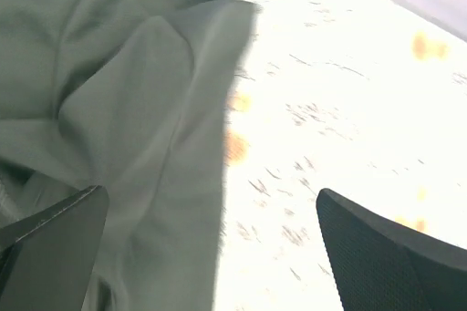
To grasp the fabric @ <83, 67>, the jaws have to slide left.
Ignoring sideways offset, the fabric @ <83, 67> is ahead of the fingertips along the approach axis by 11.1 cm.
